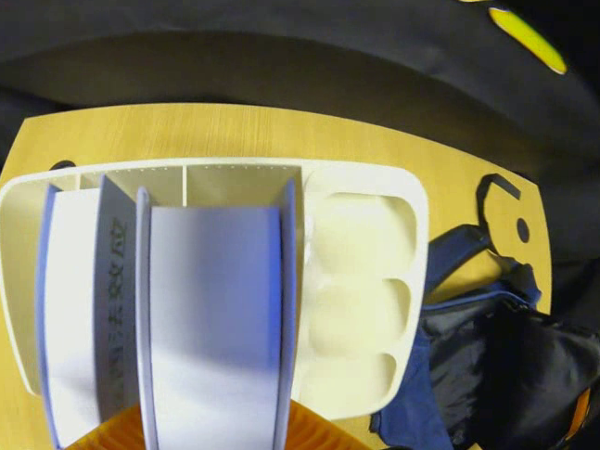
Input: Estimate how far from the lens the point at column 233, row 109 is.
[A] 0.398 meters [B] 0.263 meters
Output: [A]
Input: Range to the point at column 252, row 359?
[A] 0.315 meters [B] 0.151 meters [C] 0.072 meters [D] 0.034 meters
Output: [C]
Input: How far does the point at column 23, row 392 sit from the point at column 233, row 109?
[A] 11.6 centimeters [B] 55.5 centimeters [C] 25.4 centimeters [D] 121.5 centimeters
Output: [B]
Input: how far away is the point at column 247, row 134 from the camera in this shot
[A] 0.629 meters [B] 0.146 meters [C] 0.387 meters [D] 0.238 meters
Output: [C]
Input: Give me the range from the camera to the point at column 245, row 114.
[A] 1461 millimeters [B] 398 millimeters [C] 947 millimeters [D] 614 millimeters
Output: [B]
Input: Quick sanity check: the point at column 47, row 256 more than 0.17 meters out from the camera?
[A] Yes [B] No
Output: [B]
